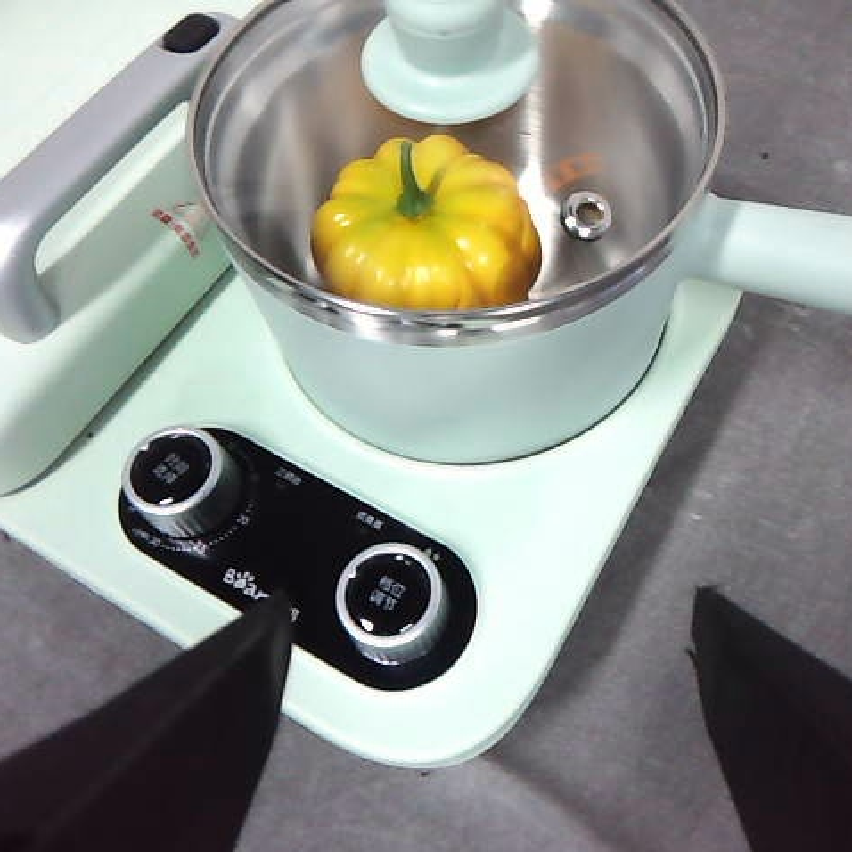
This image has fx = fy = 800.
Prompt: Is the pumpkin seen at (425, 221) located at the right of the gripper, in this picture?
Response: No.

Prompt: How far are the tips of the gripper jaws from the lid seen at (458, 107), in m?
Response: About 0.146 m from the lid seen at (458, 107).

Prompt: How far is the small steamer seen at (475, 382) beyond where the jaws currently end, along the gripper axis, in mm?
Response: About 116 mm, forward only.

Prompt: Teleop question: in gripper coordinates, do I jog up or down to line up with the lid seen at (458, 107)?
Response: The gripper should go up.

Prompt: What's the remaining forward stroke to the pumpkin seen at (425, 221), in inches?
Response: Looks like 6.7 in.

